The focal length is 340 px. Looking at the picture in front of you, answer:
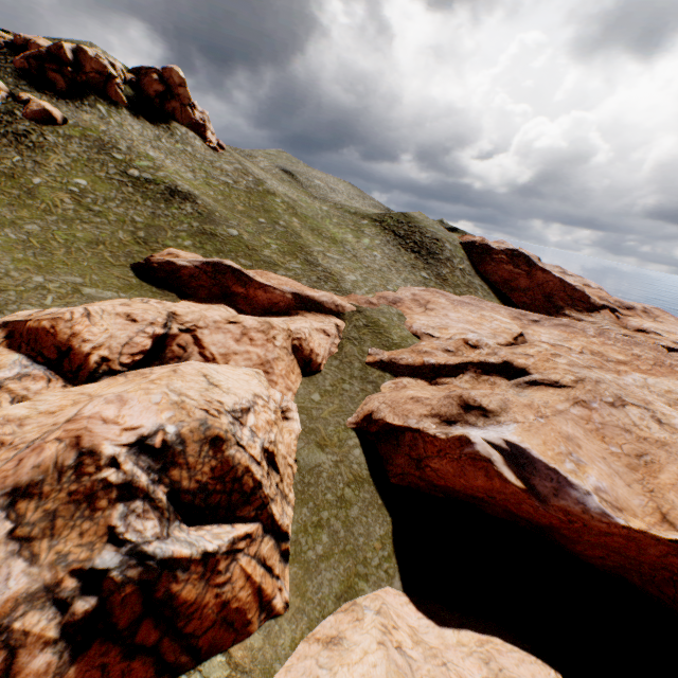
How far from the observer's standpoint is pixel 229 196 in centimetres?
4422

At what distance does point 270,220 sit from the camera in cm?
4341

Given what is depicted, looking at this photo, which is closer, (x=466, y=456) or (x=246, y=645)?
(x=246, y=645)

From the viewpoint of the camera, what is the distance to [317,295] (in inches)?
1227

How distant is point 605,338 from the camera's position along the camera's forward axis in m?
41.1

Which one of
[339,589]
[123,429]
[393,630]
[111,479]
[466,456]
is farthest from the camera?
[466,456]

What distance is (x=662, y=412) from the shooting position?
2575cm

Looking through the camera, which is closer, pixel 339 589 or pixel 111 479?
pixel 111 479

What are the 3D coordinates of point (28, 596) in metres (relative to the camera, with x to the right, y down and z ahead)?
(-8.15, 6.77, 8.89)

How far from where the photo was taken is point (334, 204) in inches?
2554

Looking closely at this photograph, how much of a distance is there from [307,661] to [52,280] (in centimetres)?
2632

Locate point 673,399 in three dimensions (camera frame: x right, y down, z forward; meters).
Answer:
(30.92, 5.63, 31.36)

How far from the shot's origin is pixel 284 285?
30.7 m

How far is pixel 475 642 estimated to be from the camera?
14.3m

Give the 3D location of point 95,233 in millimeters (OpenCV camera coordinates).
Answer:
(-20866, -9046, 29094)

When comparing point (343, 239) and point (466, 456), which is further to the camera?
point (343, 239)

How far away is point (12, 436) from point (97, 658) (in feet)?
29.9

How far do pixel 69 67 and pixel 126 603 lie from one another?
58.5 m

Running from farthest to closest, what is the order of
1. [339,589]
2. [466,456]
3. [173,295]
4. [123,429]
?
[173,295]
[466,456]
[339,589]
[123,429]

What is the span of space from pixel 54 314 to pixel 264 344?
11.5m

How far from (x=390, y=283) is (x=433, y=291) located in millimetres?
5541

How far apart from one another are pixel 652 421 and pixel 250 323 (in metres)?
29.5

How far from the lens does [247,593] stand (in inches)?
500
